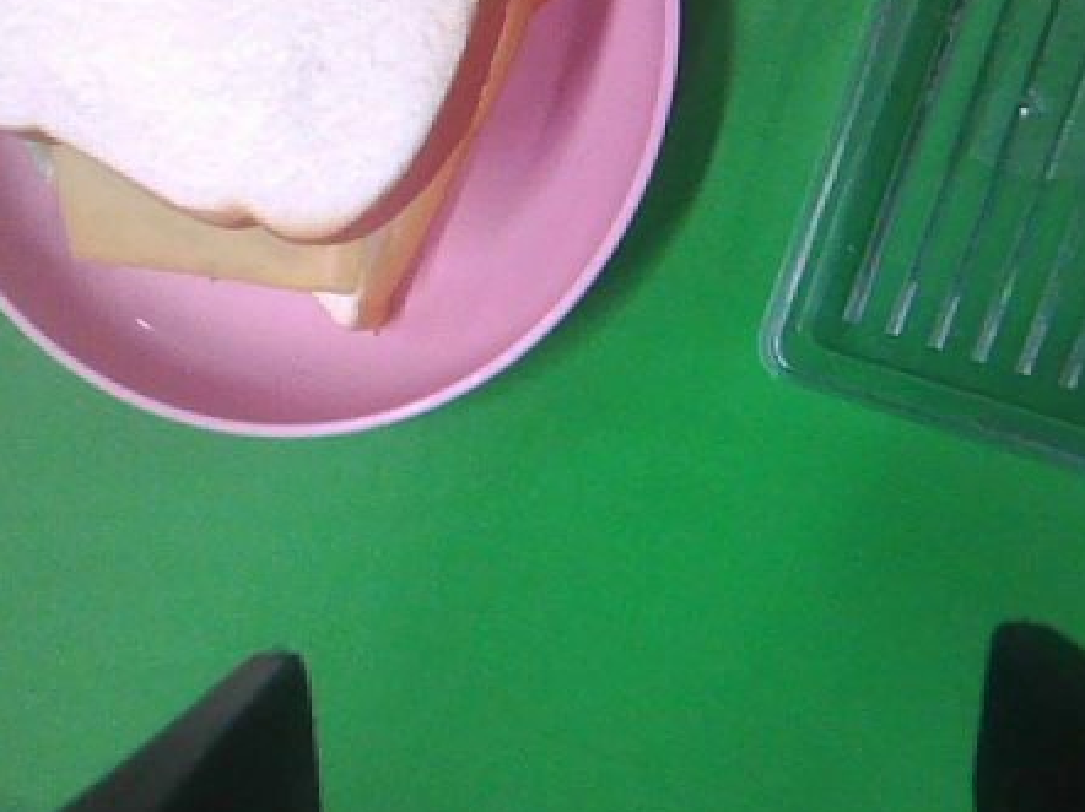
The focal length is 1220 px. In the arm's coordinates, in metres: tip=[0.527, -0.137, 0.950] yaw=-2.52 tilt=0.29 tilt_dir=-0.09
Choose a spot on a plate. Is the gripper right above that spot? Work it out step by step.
Plate: pixel (209, 354)
Spot straight below the gripper: (780, 394)
Gap right in the image ~ -0.153 m
Gap up in the image ~ 0.008 m
Image right, in the arm's axes = (cos(yaw), sin(yaw)) = (cos(-2.52), sin(-2.52)) = (-0.813, -0.582)
Image up, in the arm's axes = (-sin(yaw), cos(yaw)) = (0.582, -0.813)
Move = gap right * image right + gap up * image up = -0.153 * (-0.813, -0.582) + 0.008 * (0.582, -0.813) = (0.129, 0.083) m
Goal = tip + move = (0.527, -0.137) + (0.129, 0.083) = (0.656, -0.054) m
Distance to move = sqrt(0.129**2 + 0.083**2) = 0.153 m
Lined up (within 0.02 m)? 0.153 >= 0.02, so no
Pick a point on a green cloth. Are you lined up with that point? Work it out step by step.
Green cloth: pixel (639, 614)
Spot straight below the gripper: (780, 394)
Gap right in the image ~ -0.036 m
Gap up in the image ~ -0.061 m
Image right, in the arm's axes = (cos(yaw), sin(yaw)) = (cos(-2.52), sin(-2.52)) = (-0.813, -0.582)
Image up, in the arm's axes = (-sin(yaw), cos(yaw)) = (0.582, -0.813)
Move = gap right * image right + gap up * image up = -0.036 * (-0.813, -0.582) + (-0.061) * (0.582, -0.813) = (-0.006, 0.071) m
Goal = tip + move = (0.527, -0.137) + (-0.006, 0.071) = (0.521, -0.066) m
Distance to move = sqrt((-0.006)**2 + 0.071**2) = 0.071 m
Lined up (within 0.02 m)? 0.071 >= 0.02, so no
